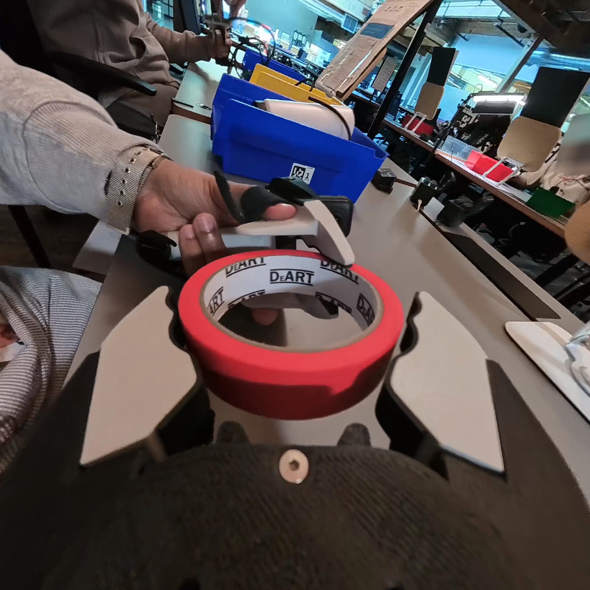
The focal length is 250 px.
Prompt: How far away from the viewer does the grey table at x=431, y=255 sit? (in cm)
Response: 45.5 centimeters.

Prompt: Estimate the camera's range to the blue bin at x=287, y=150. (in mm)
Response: 394 millimeters.

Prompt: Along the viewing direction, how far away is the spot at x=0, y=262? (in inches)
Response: 36.2 inches.

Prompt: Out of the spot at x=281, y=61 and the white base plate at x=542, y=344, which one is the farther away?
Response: The spot at x=281, y=61.

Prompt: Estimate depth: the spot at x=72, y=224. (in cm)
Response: 115.9 centimeters.

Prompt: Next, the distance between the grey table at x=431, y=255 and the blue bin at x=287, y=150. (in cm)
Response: 31.3 centimeters.

